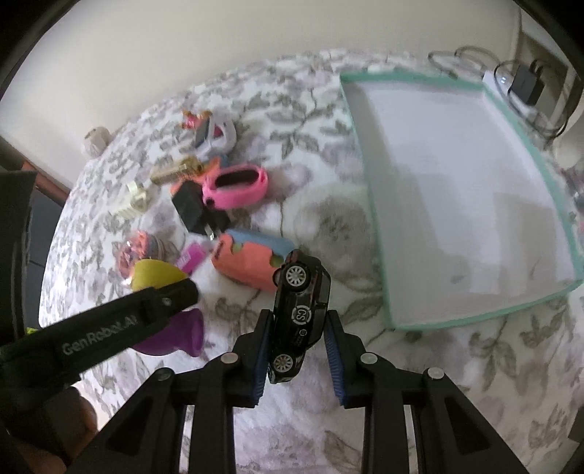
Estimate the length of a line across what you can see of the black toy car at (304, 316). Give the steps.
Real size ≈ 2.4 cm
Opposite edges: (274, 315), (324, 318)
Size in the image = √((324 - 274)² + (318 - 315)²) = 50 px
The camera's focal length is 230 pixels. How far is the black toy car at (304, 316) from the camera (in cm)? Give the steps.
Distance from the camera = focal length × real size / size in the image = 230 × 2.4 / 50 = 11.0 cm
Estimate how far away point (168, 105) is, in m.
0.38
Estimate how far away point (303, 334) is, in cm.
10.2
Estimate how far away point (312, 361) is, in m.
0.15
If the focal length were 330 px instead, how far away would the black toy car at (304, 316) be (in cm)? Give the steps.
Distance from the camera = focal length × real size / size in the image = 330 × 2.4 / 50 = 15.8 cm
